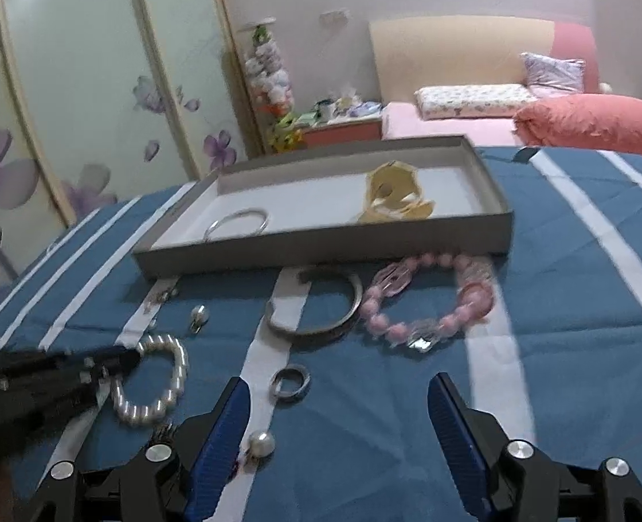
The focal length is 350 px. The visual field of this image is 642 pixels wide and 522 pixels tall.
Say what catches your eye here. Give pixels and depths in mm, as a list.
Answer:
- striped blue bedspread [599,321]: 163 mm

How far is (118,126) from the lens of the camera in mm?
1171

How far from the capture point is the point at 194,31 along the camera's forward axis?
1598mm

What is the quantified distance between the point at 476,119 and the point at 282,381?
1.753 metres

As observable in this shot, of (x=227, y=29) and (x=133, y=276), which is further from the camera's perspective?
(x=227, y=29)

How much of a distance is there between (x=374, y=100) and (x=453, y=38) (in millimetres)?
659

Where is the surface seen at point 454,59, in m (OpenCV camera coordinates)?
(0.777, -1.235, 1.786)

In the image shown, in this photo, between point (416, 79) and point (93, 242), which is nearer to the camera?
point (93, 242)

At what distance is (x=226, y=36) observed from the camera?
6.323 ft

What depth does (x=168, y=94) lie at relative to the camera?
1.428 m

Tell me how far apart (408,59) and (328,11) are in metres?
0.593

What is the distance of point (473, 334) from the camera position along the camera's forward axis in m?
0.184

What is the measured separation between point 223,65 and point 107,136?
43.72 inches

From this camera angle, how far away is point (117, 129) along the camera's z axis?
1165 mm

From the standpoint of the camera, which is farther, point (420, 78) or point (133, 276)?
point (420, 78)

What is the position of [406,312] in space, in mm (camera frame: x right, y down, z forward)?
(52, 31, 211)

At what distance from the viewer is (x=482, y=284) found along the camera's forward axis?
0.653 feet

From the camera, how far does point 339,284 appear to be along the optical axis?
249 mm
